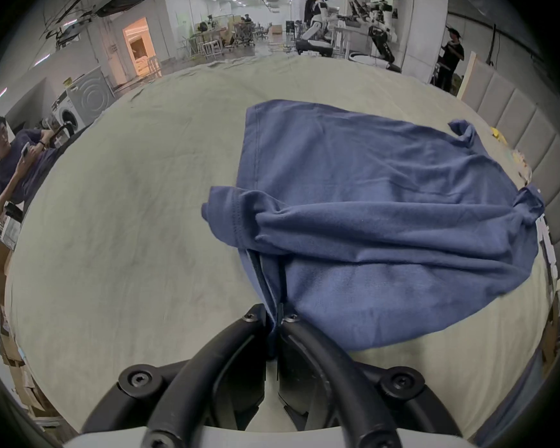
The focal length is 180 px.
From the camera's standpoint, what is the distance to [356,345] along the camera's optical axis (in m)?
0.098

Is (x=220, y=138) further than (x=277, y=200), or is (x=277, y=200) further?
(x=220, y=138)

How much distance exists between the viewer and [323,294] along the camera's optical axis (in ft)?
0.371

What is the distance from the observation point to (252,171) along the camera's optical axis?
0.563ft

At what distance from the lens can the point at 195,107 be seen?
0.889ft

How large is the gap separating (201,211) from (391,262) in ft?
0.524

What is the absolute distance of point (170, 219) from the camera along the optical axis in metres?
0.149

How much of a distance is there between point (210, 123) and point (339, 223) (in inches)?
9.28

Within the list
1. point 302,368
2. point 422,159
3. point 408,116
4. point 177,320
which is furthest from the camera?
point 408,116

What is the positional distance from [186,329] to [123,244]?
0.109 metres

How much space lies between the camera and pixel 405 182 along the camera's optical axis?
0.530ft

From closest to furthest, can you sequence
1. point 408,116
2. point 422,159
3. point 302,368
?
point 302,368
point 422,159
point 408,116

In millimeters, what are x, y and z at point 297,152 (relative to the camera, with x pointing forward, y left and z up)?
(175, -18, 72)

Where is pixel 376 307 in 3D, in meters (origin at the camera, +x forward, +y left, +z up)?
(0.104, -0.065, -0.056)

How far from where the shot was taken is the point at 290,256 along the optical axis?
0.127 meters

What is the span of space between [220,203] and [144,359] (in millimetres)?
138

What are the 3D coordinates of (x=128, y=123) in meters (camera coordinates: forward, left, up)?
(0.287, 0.356, 0.242)

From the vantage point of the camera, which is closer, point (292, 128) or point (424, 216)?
point (424, 216)

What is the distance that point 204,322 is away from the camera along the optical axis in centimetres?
10.8

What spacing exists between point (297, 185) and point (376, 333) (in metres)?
0.132

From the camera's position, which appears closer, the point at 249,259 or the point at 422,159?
the point at 249,259

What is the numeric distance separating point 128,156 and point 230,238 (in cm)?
25.5

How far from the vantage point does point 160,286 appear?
119mm
